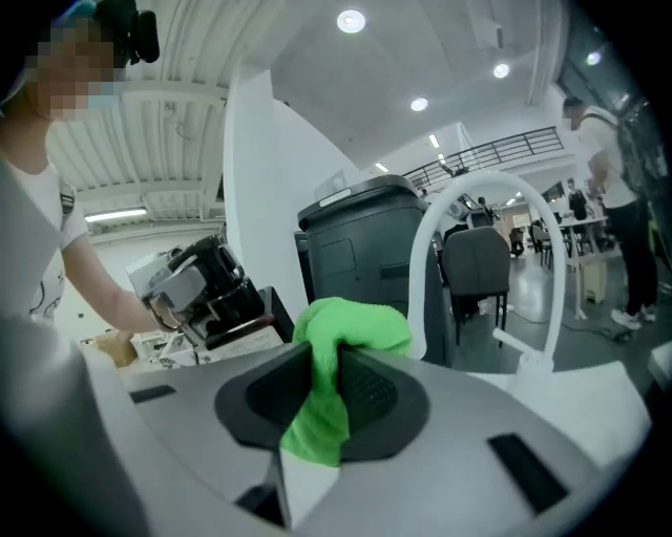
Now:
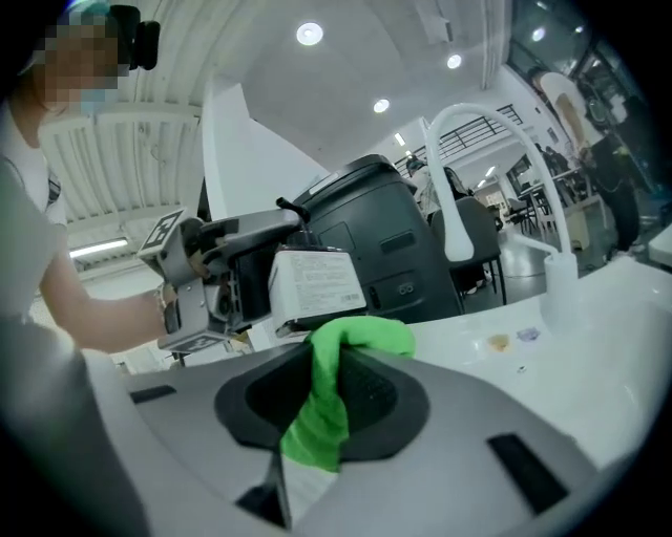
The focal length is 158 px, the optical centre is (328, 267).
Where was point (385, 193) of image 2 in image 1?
[397, 217]
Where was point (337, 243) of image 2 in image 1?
[338, 260]
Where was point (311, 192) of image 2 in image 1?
[321, 204]
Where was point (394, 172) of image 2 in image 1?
[411, 195]
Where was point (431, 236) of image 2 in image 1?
[435, 267]
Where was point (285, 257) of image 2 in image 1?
[249, 341]
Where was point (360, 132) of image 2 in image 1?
[394, 128]
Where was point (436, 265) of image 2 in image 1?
[432, 301]
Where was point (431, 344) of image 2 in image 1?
hidden
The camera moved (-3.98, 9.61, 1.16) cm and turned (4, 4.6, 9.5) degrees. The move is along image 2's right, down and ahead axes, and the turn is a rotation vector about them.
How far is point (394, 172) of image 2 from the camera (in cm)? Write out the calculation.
In image 1: (411, 195)
Lens distortion: too large to triangulate
Depth by eye: about 51.7 cm
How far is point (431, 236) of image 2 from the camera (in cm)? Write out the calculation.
In image 1: (435, 267)
Lens distortion: too large to triangulate
Depth by eye: about 50.1 cm
